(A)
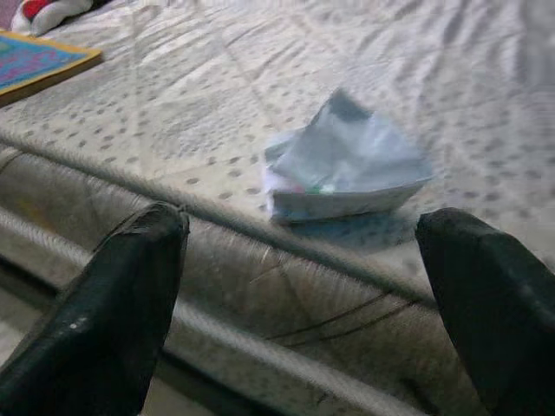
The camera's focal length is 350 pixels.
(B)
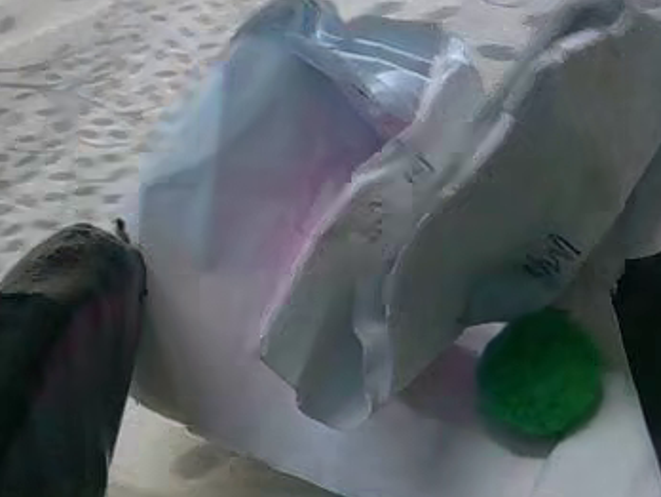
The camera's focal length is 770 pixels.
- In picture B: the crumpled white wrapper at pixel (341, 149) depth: 106mm
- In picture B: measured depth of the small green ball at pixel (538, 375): 99mm
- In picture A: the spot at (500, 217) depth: 170mm
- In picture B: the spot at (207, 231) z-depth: 104mm
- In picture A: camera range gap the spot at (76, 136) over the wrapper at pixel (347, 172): 82mm
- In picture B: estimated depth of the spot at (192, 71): 167mm
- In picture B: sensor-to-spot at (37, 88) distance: 173mm
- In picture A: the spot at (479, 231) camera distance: 76mm
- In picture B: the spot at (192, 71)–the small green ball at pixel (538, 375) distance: 104mm
